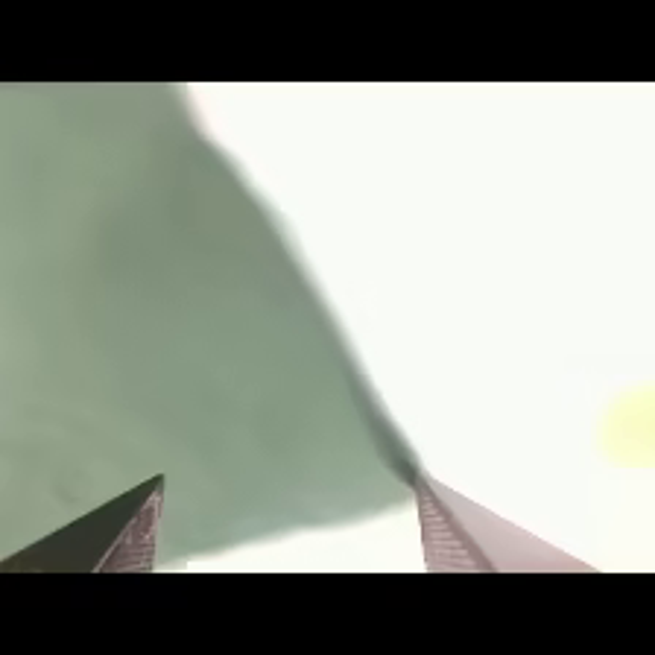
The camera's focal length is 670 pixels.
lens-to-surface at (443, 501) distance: 17 cm
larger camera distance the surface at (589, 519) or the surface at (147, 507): the surface at (589, 519)
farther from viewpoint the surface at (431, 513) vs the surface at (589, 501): the surface at (589, 501)
